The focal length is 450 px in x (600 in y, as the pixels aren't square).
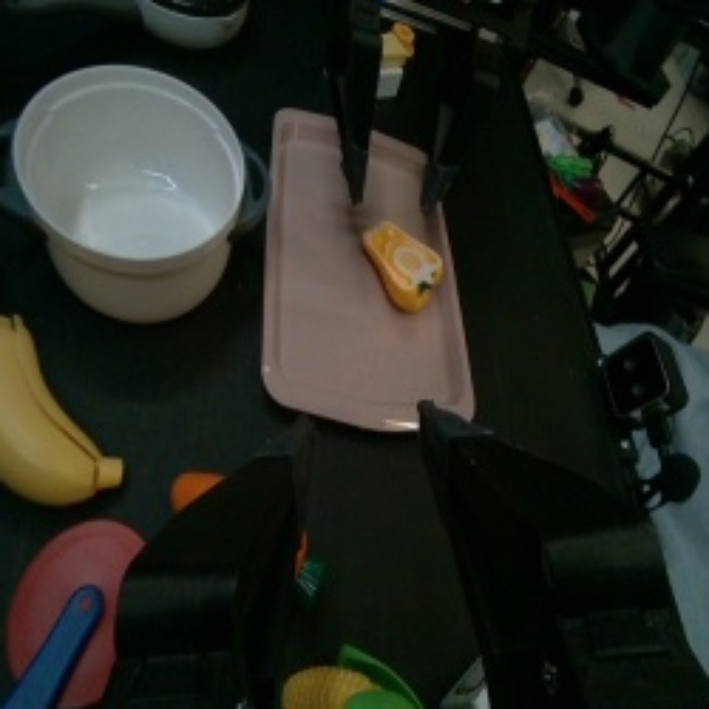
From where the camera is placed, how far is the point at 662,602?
0.234 ft

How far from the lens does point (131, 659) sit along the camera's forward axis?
0.221ft

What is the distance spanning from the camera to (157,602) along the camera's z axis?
6.8 centimetres

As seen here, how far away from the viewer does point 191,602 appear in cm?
6.8

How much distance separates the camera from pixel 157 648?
0.068 m

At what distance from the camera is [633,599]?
0.233ft

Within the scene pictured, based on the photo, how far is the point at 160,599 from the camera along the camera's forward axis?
0.225 ft

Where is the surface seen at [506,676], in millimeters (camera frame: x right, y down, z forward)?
(34, 54, 98)

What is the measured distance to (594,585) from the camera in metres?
0.071

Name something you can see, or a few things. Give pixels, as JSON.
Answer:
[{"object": "white bowl", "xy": [129, 171]}, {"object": "tray", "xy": [350, 350]}, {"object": "banana", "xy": [35, 449]}]
